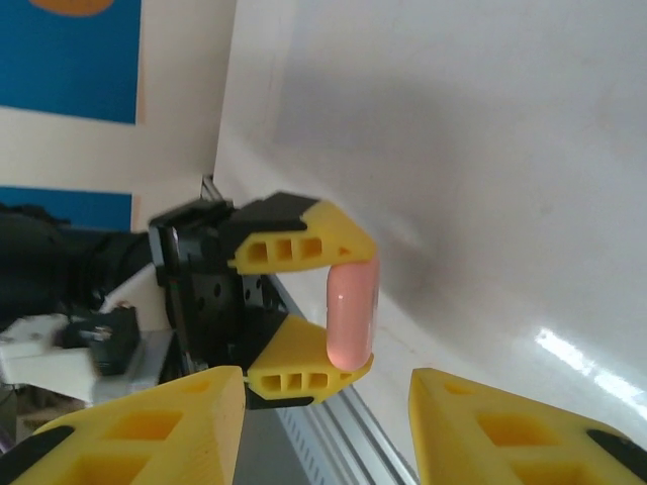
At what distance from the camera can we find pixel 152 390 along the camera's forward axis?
0.076m

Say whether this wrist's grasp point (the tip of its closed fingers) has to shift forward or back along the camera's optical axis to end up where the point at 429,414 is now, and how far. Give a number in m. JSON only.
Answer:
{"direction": "back", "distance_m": 0.017}

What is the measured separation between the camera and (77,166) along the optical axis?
659 mm

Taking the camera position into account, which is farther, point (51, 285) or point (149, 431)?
point (51, 285)

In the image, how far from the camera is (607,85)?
16.1 centimetres

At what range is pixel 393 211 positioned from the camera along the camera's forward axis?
27.8 cm

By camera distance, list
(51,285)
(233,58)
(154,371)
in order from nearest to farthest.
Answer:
1. (154,371)
2. (51,285)
3. (233,58)

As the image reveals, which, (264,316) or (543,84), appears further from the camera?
(264,316)

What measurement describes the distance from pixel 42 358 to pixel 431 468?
0.130 metres

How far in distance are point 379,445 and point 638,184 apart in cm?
23.5

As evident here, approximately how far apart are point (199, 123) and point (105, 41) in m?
0.184

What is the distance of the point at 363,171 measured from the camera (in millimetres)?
311

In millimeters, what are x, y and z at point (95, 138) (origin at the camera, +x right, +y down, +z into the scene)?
(-375, -172, 653)

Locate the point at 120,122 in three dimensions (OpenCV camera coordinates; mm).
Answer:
(-336, -200, 660)

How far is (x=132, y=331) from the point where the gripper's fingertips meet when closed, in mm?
93

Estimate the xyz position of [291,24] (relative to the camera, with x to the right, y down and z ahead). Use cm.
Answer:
(-3.2, -23.6, 42.7)

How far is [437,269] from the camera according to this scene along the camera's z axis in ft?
0.796

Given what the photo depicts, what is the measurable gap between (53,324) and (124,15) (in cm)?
62.6

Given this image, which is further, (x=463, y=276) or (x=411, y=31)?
(x=411, y=31)

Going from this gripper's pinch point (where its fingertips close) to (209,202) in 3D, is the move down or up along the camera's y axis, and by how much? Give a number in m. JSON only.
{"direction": "up", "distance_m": 0.055}

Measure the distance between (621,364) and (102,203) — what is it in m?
0.756

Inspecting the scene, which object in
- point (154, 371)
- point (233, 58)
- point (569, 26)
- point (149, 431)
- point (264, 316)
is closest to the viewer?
point (149, 431)

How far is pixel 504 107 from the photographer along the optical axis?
202 mm

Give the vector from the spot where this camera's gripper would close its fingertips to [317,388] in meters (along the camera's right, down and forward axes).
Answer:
(-0.003, 0.042, 0.111)

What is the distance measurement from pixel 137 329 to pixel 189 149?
2.076 ft

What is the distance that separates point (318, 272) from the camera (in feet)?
1.222

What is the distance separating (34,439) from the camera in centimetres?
6.0
